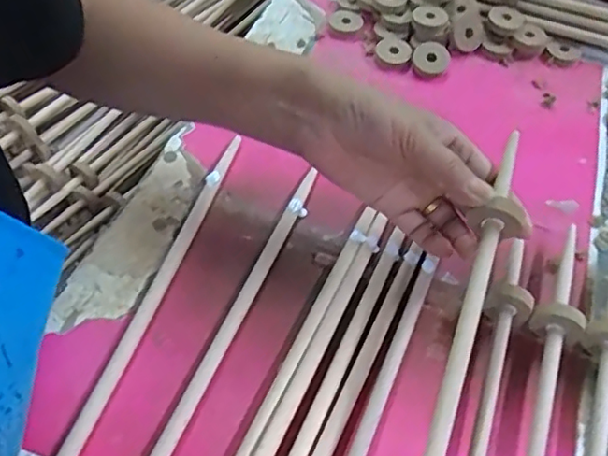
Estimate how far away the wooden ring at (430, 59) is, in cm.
57.2
